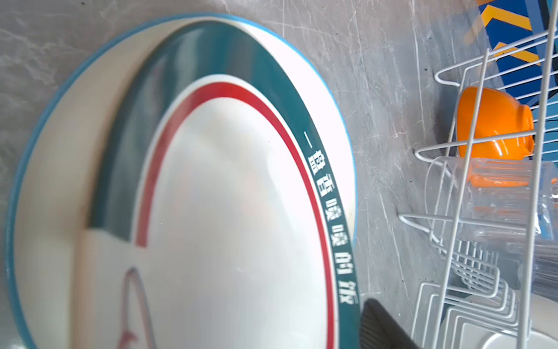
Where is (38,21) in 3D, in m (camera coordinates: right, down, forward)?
(-0.105, -0.063, 0.118)

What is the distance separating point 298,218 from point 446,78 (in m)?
0.342

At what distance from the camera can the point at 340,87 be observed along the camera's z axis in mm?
251

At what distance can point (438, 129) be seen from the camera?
0.384m

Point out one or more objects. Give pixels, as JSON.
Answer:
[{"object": "white blue-rimmed dish", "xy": [57, 167]}, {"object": "teal-striped plate", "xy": [238, 233]}]

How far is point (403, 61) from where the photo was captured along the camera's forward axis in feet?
1.061

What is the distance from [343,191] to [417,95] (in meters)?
0.200

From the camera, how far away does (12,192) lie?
0.116 m

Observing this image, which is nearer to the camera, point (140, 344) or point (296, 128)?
point (140, 344)

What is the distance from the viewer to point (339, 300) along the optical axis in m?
0.206

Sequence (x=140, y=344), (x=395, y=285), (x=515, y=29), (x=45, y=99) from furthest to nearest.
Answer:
(x=515, y=29) > (x=395, y=285) > (x=45, y=99) > (x=140, y=344)

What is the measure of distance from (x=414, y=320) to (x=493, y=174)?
0.560 feet

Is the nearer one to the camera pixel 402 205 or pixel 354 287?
pixel 354 287

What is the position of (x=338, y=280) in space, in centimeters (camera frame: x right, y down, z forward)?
(4.2, 6.9, 21.0)

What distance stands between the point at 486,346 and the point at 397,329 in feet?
1.176

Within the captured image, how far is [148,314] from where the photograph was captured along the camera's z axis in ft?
0.458

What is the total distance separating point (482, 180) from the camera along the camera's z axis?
11.00 inches

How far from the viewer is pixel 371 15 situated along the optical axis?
0.282 meters
